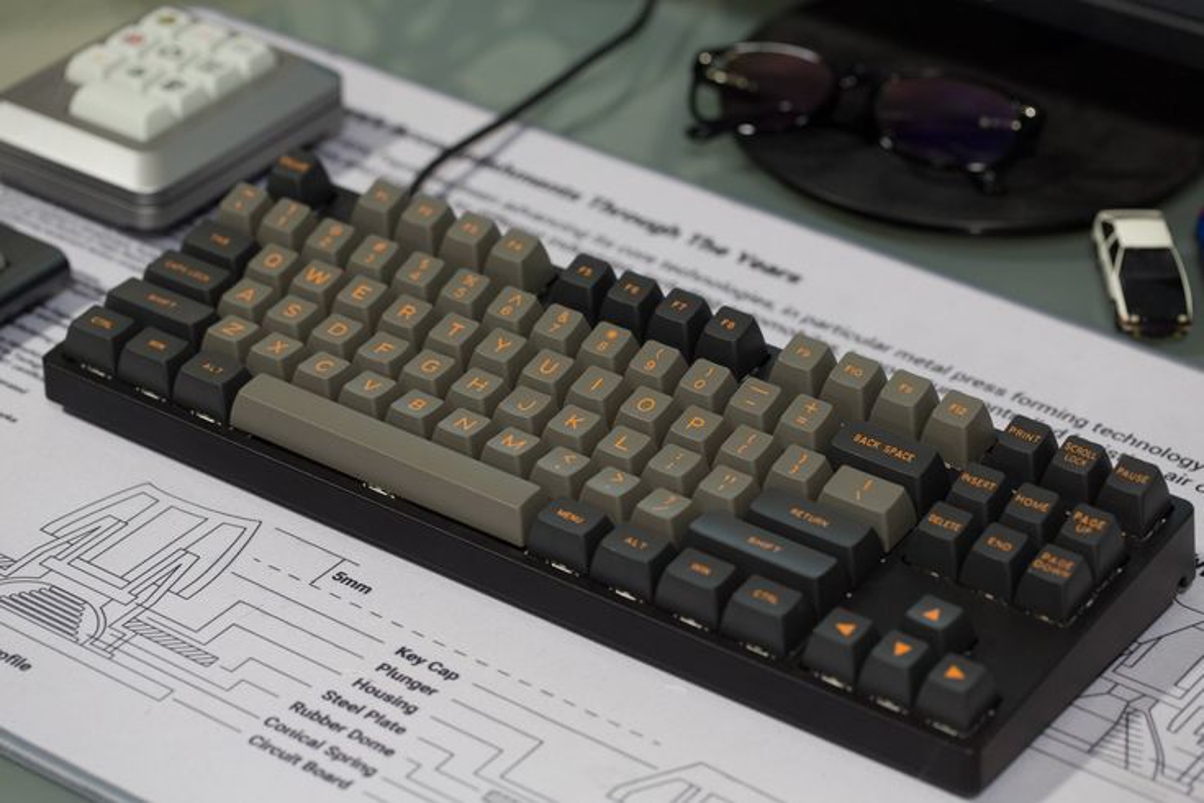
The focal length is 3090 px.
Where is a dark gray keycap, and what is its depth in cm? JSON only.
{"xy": [390, 458], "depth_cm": 97.8}
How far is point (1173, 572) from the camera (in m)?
0.961
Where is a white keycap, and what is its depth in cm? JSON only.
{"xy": [122, 110], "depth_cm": 112.5}
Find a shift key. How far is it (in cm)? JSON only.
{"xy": [161, 308], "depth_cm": 103.2}
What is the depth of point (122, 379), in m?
1.028
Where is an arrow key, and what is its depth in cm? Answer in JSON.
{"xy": [896, 669], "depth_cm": 89.8}
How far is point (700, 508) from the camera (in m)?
0.953
